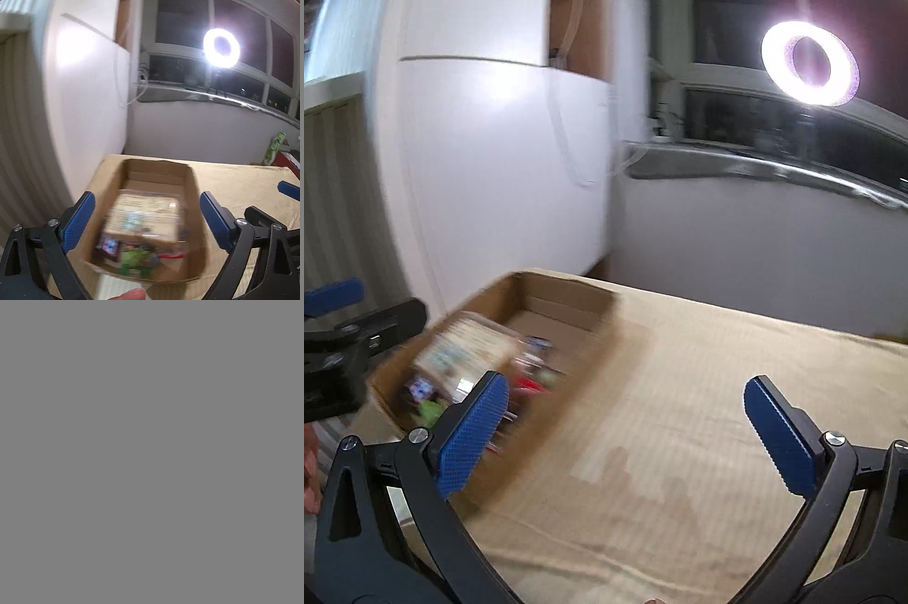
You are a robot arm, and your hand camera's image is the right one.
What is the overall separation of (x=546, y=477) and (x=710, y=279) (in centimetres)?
74.1

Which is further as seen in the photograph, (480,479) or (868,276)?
(868,276)

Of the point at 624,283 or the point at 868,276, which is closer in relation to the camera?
the point at 868,276

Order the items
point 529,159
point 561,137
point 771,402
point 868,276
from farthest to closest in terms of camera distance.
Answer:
point 868,276 > point 561,137 > point 529,159 > point 771,402

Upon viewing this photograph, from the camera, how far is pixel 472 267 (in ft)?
1.331

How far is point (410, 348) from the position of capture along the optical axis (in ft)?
0.811

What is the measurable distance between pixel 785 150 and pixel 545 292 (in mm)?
1281

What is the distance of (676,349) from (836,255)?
0.635 meters

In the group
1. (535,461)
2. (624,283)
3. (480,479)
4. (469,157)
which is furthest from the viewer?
(624,283)

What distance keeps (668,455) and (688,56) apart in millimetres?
1572

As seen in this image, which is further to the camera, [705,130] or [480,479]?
[705,130]

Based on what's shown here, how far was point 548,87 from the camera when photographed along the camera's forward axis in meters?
0.430

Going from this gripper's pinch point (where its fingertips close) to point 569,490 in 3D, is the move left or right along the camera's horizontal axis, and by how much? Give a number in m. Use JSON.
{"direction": "left", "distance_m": 0.040}

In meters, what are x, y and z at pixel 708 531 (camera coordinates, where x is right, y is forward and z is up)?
(0.073, 0.154, -0.173)

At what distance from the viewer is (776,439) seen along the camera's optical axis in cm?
7.6

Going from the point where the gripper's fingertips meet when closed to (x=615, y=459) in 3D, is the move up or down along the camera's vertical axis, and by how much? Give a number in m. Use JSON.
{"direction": "down", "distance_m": 0.100}

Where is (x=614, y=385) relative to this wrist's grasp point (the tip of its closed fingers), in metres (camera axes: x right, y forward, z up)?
(0.000, 0.158, -0.053)

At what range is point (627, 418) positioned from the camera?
25.3 centimetres

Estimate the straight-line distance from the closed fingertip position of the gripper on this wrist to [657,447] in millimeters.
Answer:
138

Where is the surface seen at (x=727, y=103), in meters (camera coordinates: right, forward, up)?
(0.578, 1.063, 0.966)

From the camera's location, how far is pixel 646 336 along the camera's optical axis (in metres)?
0.349

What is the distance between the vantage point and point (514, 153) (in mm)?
421

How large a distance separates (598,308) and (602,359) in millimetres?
67

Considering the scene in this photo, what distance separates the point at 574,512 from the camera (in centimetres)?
17.6

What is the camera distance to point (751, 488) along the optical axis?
0.177 metres

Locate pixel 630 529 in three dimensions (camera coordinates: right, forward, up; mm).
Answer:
(15, 163, -169)

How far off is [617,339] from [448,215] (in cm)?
28.2
